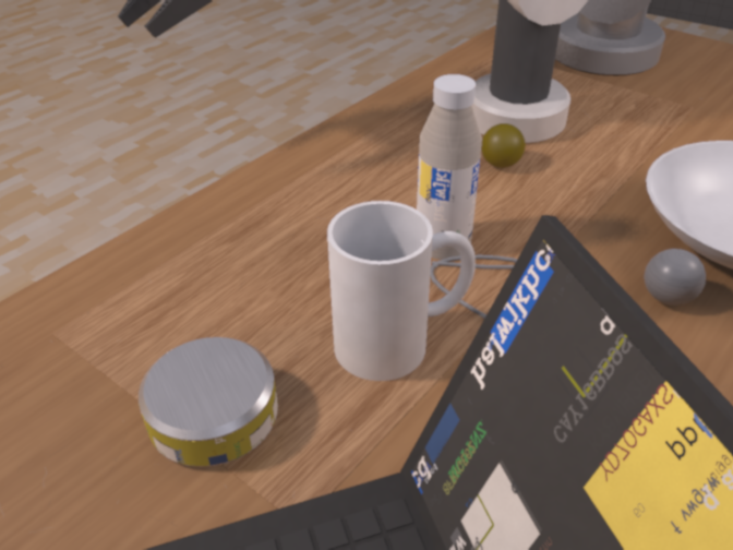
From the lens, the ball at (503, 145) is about 67 cm away.
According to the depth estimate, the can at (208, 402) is 44 cm from the camera.
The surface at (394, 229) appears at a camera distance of 49 cm.
